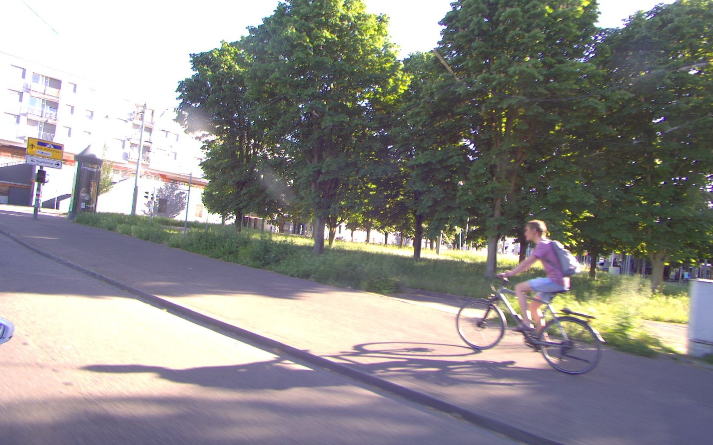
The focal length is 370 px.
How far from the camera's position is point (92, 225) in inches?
821

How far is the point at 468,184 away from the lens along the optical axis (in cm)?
1563

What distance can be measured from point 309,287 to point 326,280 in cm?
122

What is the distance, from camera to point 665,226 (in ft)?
52.0

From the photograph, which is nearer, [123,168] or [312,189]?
[312,189]

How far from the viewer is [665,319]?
1184cm

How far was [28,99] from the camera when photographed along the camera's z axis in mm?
45472

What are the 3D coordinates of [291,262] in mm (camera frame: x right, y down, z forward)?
(-2029, 888, 11116)

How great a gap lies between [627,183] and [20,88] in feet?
205

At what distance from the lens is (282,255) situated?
11.9 meters

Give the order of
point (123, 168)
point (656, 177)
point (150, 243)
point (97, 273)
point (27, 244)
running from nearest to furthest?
point (97, 273) < point (27, 244) < point (150, 243) < point (656, 177) < point (123, 168)

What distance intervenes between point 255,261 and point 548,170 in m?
12.3

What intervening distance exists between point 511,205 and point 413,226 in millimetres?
11132

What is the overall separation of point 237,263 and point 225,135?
1481 centimetres

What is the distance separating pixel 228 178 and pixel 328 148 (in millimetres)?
8006

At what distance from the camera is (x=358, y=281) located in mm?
9705

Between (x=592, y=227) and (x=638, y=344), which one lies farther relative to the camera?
(x=592, y=227)

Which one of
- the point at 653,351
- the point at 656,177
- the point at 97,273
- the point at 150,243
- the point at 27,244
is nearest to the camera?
the point at 653,351

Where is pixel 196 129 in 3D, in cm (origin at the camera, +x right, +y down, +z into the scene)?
(-1003, -613, 2272)

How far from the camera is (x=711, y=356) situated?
622cm

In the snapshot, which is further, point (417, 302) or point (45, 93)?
point (45, 93)

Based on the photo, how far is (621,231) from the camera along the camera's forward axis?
16.1 meters

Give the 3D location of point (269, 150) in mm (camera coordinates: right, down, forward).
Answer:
(-6266, -5606, 25814)
